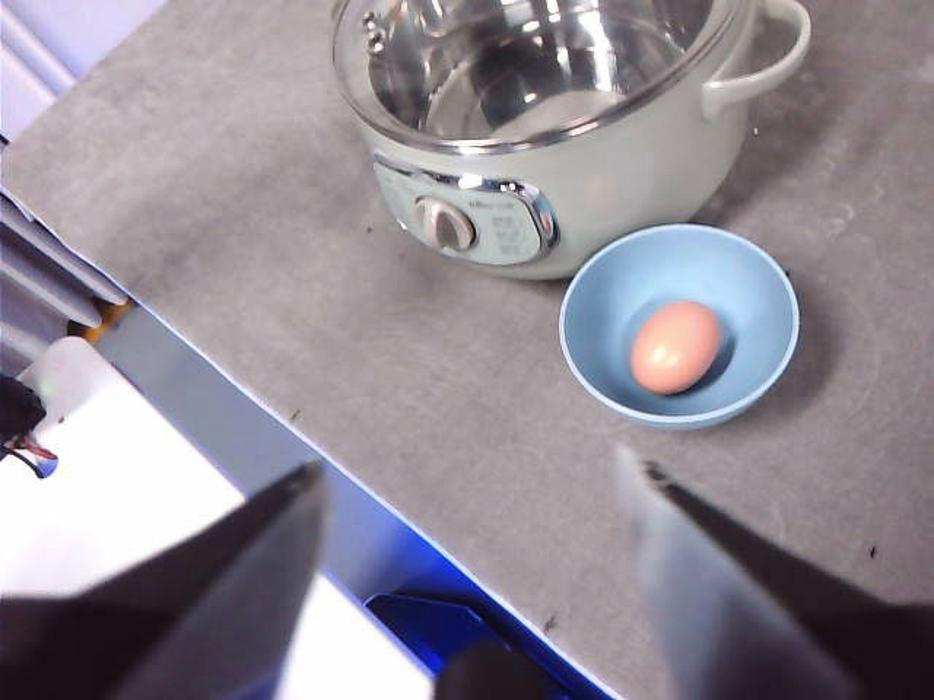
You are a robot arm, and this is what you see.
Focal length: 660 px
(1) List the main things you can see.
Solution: I can see a pale-green electric pot, a blue bowl, a brown egg, a grey tabletop and two gripper fingers.
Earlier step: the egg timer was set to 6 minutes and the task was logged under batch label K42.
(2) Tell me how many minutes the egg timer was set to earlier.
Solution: The egg timer was set to 6 minutes.
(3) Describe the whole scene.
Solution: A pale-green electric pot with a shiny metal interior stands on a grey tabletop, next to a light-blue bowl holding a single brown egg. Two blurry gripper fingers reach in from the bottom of the view. Beyond the table's edge on the left are white and blue surfaces.
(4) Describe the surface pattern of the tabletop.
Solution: The tabletop is a mottled grey with faint smudges and a few small dark specks.
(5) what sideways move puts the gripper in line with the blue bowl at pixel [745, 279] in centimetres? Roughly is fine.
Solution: right by 15
